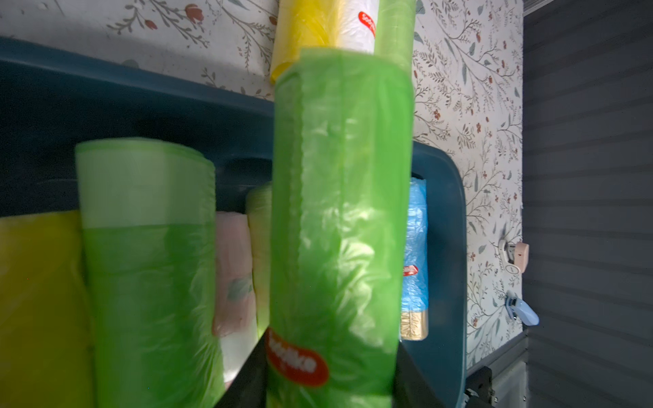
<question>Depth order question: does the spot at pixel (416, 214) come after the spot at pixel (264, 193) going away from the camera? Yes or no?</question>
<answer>yes</answer>
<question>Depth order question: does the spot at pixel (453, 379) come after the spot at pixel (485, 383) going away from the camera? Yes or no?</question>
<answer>no</answer>
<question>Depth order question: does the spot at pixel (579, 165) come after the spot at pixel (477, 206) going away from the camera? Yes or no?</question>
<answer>yes</answer>
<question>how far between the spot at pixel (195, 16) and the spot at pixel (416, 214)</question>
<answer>0.232 meters</answer>
